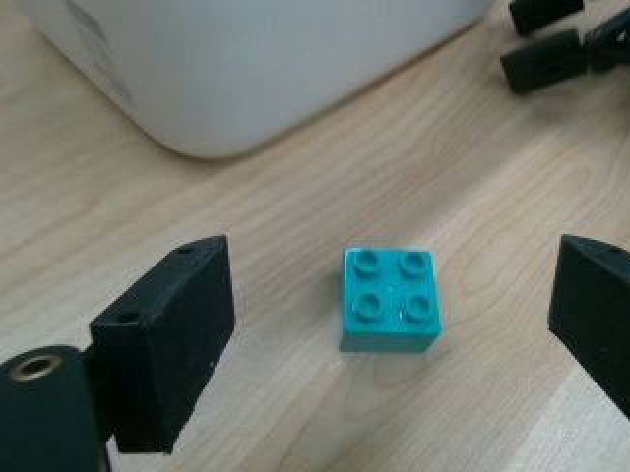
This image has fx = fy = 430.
(1) camera to the spot at <184, 295> distance pls
(in inches) Round it.
Solution: 3
(2) Can you tell how far the small teal four-stud plastic brick @ <388, 313> is from the camera in inches? Round it.
Solution: 5
(3) Please report the distance between the lens and the spot at <103, 272>. (in inches) Round it.
Solution: 6
(4) Give me the range from the camera to the spot at <378, 284>. (in inches) Round it.
Solution: 6
(5) Does the spot at <2, 329> lie farther from the camera than the spot at <77, 160>?
Solution: no
(6) The spot at <75, 138> and the spot at <109, 250>: which is further from the camera?
Solution: spot at <75, 138>
